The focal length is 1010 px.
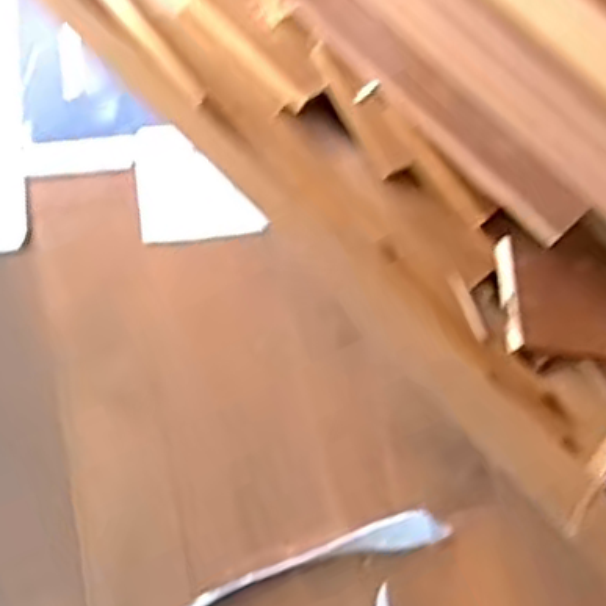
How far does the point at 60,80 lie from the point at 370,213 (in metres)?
0.423

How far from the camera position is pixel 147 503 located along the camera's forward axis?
3.716 ft

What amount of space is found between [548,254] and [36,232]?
0.597 metres

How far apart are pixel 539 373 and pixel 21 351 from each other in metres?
0.616

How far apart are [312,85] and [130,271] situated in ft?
0.984

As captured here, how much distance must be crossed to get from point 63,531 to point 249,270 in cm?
36.7

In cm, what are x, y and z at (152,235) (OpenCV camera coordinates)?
(-18.1, -8.1, 120.7)

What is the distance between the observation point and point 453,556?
1.134 m

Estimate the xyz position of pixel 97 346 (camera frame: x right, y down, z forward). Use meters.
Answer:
(-0.241, 0.051, 1.172)

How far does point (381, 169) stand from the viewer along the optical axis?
1.174m

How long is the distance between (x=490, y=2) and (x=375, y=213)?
26.5 cm

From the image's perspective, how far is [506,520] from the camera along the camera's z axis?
1143 mm

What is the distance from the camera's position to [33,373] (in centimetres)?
117.0

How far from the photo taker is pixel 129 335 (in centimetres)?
116.8

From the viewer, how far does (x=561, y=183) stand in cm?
111.8

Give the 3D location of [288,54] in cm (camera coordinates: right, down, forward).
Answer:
(-1.7, -28.4, 116.4)

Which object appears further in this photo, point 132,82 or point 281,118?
point 281,118

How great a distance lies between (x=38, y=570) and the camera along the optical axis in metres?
1.112

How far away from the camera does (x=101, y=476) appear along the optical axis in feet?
3.749
